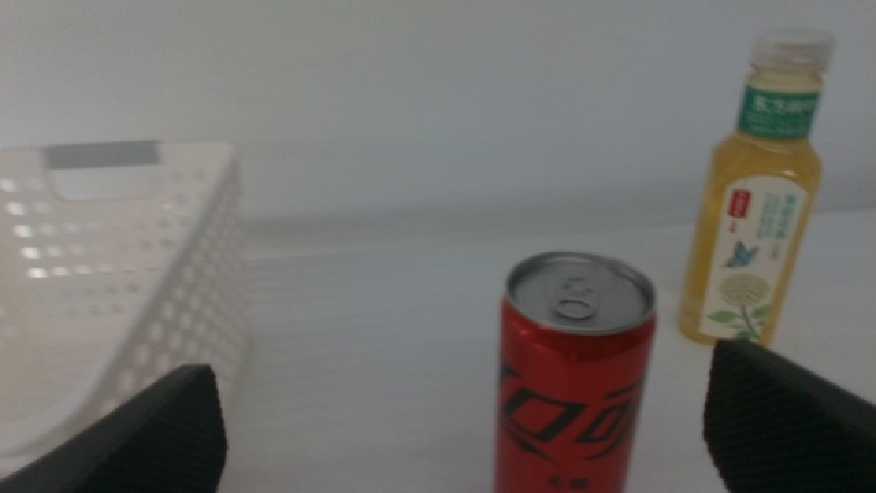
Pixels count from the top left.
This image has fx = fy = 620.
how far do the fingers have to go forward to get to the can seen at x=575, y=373 80 mm
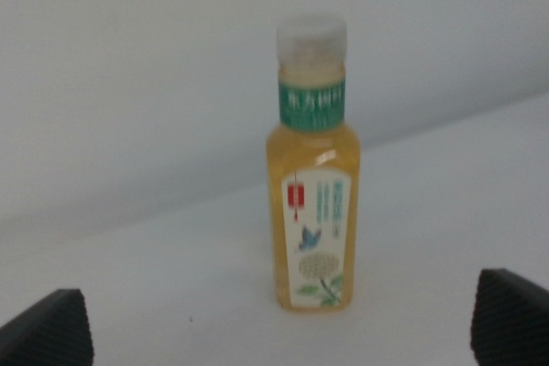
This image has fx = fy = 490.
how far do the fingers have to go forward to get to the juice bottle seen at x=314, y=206 192 mm
